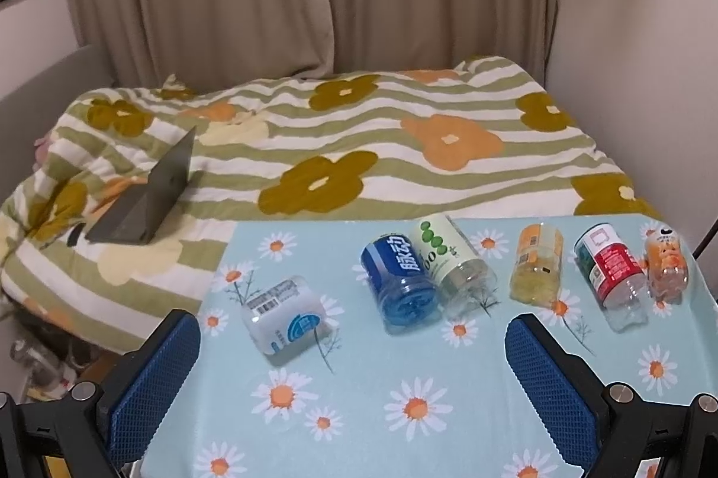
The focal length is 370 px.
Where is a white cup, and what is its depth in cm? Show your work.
Pixel: (285, 316)
Edge pixels: (270, 289), (297, 341)
Size in pixels = sqrt((297 - 270)^2 + (341 - 289)^2) = 59 px
Actual size: about 6.0 cm
Distance = focal length * actual size / size in pixels = 370 * 6.0 / 59 = 37.6 cm
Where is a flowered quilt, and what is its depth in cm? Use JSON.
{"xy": [334, 144], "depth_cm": 102.8}
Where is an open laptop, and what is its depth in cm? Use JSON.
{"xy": [150, 203], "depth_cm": 74.1}
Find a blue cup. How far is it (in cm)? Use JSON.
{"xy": [400, 283], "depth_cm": 35.6}
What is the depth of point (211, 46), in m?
1.46
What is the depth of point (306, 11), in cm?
128.6
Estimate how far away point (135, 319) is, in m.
0.72
